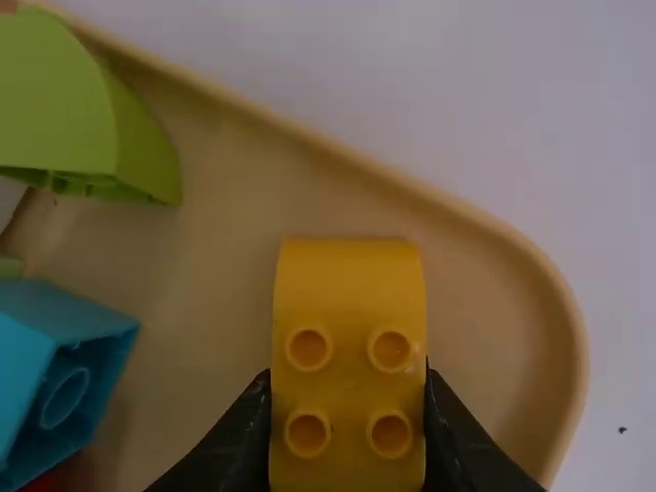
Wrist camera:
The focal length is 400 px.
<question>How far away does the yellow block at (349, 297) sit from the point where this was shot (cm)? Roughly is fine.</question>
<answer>8 centimetres.</answer>
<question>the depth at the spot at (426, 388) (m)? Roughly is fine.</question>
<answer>0.08 metres.</answer>
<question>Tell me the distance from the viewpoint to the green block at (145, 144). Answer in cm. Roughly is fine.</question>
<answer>9 centimetres.</answer>
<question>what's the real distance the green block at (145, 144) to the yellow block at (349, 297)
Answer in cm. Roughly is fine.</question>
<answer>5 centimetres.</answer>
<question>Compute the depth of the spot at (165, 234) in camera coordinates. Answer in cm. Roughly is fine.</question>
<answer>10 centimetres.</answer>
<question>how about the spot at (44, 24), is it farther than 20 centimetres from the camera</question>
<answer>No.</answer>
